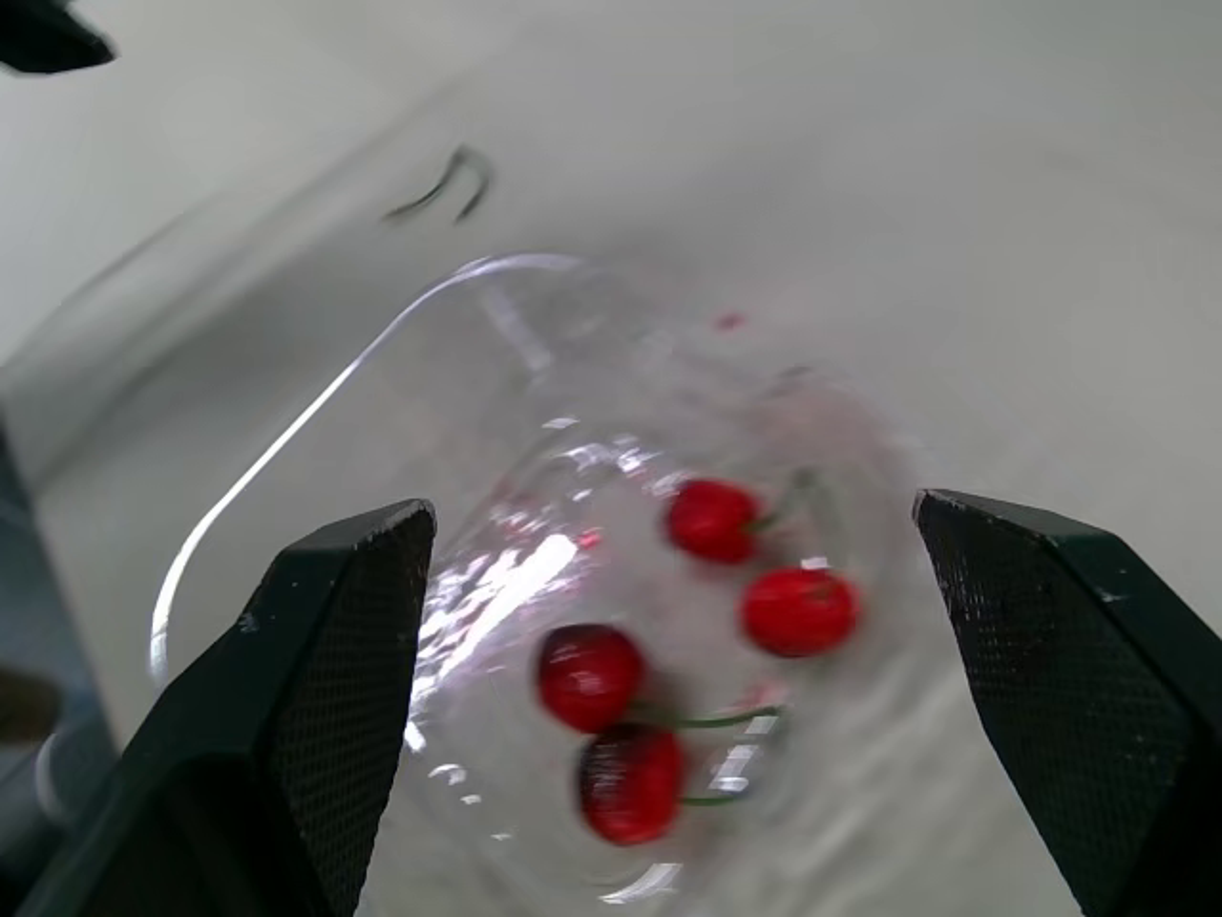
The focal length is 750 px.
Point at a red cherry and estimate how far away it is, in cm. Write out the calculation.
Position in the image: (592, 669)
Opposite edges: (563, 720), (610, 626)
Apparent size = sqrt((610 - 563)**2 + (720 - 626)**2) = 105 px
Real size ~ 2.8 cm
Distance = focal length * real size / apparent size = 750 * 2.8 / 105 = 20.0 cm
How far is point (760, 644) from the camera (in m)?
0.21
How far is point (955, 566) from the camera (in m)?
0.09
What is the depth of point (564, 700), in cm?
20.5
